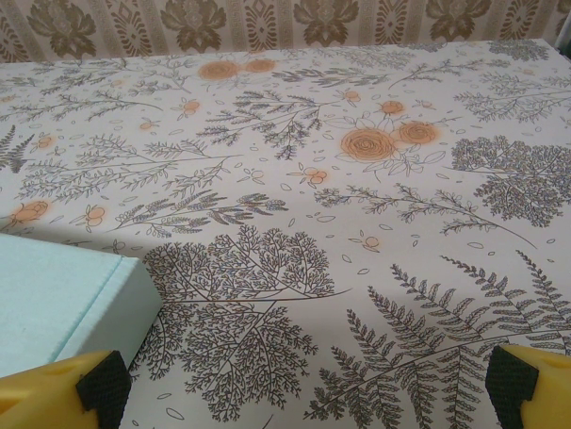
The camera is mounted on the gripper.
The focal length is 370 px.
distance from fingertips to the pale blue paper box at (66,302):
10.8cm
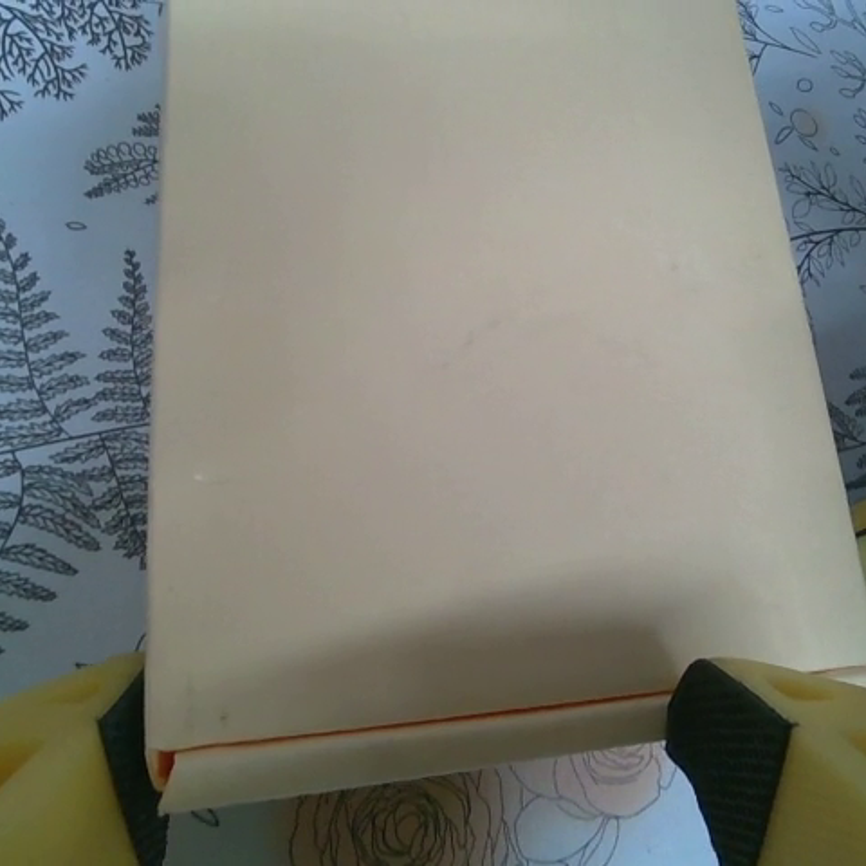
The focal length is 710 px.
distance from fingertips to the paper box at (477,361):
4.5cm
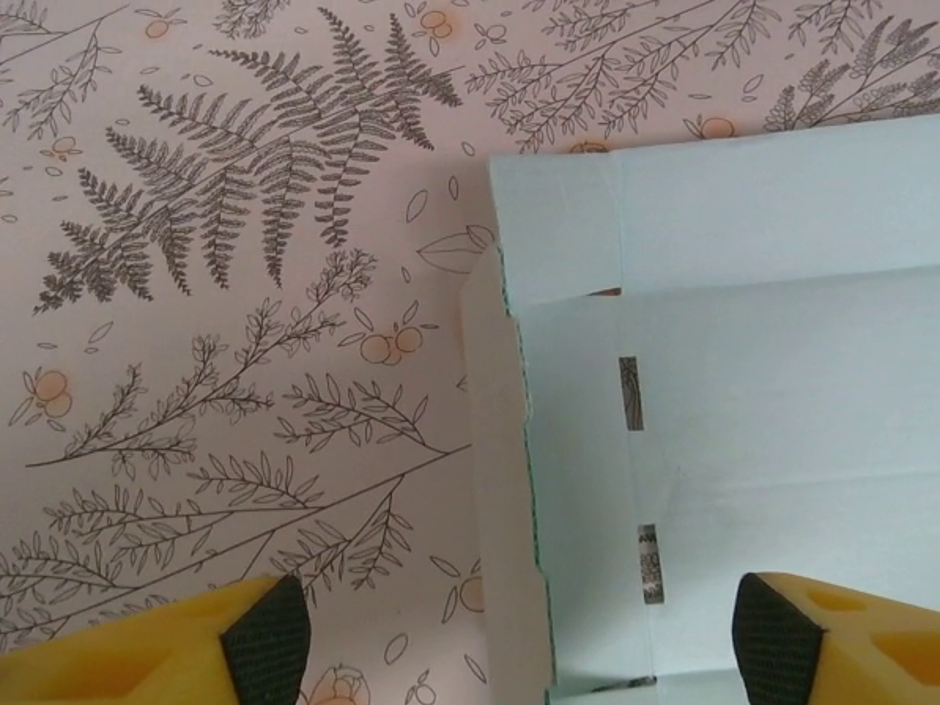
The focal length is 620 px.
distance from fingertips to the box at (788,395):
11.5cm
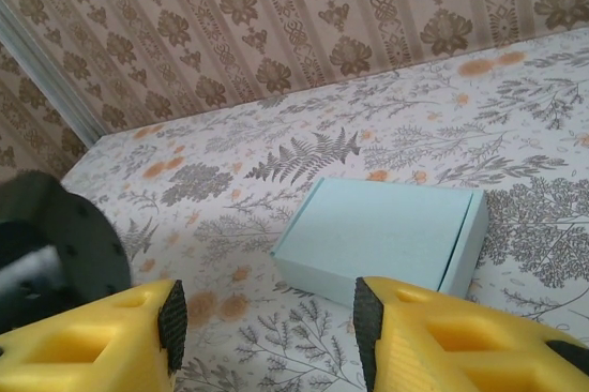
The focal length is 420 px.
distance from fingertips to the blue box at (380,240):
25.4cm
